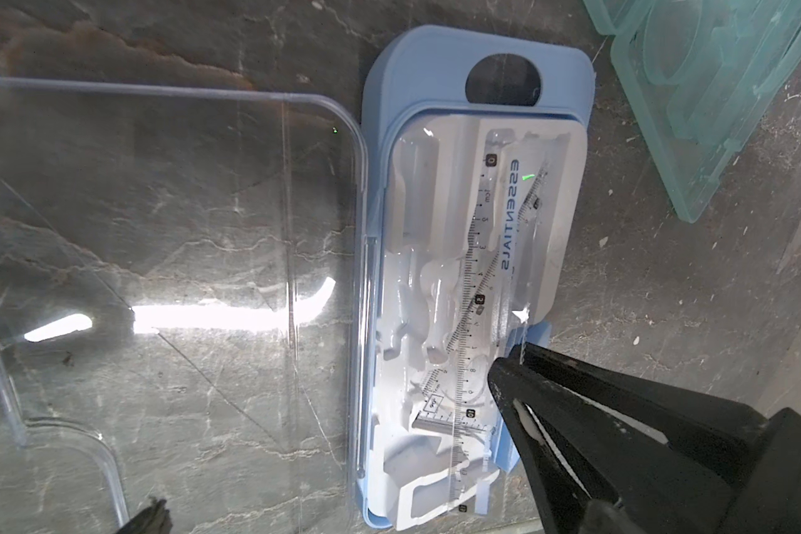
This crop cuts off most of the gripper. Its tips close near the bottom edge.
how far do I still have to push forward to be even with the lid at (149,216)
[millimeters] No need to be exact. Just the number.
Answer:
51
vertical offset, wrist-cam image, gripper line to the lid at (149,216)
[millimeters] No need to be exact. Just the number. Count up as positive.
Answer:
54
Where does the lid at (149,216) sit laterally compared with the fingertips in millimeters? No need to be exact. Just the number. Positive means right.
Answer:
-63
